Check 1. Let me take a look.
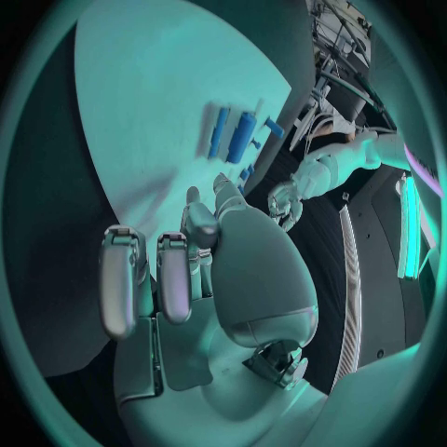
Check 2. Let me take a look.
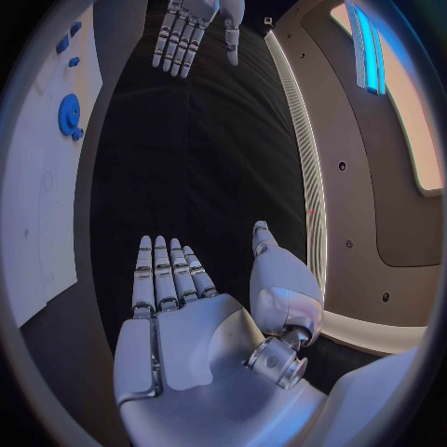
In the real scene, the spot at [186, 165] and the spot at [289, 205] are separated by 35.9 inches, point to point.
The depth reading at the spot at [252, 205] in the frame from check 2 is 32.0 inches.
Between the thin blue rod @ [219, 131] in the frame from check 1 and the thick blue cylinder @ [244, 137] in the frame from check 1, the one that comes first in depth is the thin blue rod.
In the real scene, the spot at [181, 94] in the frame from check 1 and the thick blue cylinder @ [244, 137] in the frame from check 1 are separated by 3.6 inches, point to point.
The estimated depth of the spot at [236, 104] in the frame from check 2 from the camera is 32.8 inches.
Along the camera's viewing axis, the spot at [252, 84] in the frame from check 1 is 5.0 inches out.
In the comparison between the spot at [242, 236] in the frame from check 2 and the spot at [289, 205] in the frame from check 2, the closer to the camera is the spot at [242, 236] in the frame from check 2.
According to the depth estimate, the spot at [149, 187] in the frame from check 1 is 4.4 inches from the camera.
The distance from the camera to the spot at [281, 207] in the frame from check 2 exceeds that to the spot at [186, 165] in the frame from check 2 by 14.6 inches.
